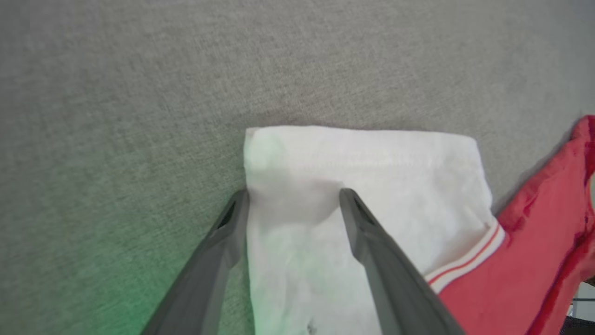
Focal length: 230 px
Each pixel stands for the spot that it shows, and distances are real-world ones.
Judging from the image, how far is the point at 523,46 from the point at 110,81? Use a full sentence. As the crow flies, the point at 523,46 to the point at 110,81 is 28.9 cm.
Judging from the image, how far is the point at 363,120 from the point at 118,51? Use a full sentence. As the crow flies, the point at 363,120 to the point at 118,51 is 10.7 cm.
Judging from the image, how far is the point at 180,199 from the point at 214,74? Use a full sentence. As the crow flies, the point at 180,199 to the point at 214,74 is 5.1 cm.
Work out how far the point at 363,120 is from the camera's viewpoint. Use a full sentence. Seen from the camera, the point at 363,120 lies at a depth of 11.9 cm.
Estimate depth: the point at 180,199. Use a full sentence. The range from the camera to the point at 180,199 is 8.7 cm.
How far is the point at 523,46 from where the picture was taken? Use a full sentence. Along the camera's viewing axis, the point at 523,46 is 18.5 cm out.
